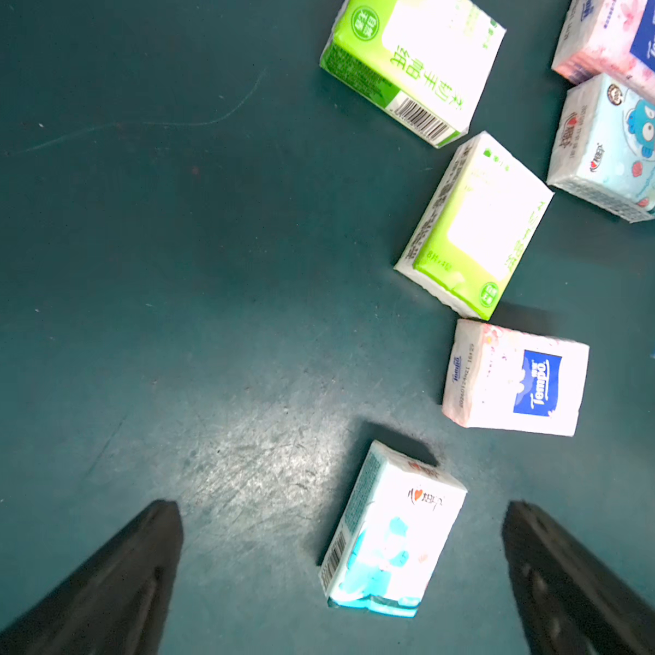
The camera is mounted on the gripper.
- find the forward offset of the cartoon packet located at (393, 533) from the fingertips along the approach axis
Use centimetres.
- 5.6cm
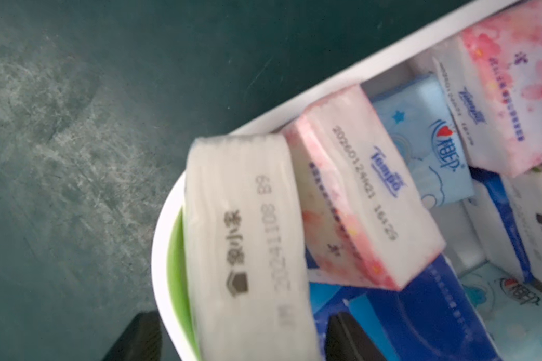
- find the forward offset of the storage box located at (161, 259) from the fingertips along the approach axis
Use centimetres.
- 2.0cm
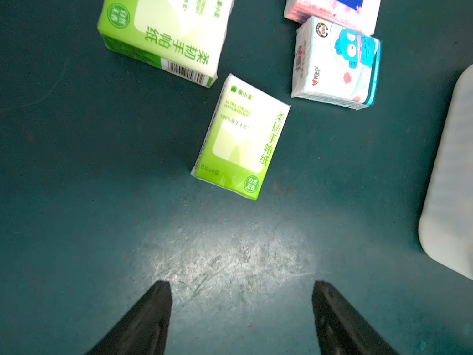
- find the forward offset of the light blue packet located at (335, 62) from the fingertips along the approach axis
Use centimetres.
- 12.3cm
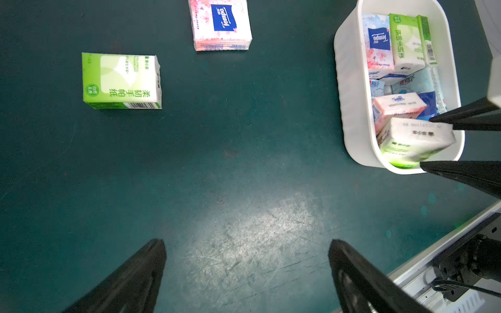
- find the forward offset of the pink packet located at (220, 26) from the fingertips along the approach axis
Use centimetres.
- 19.6cm
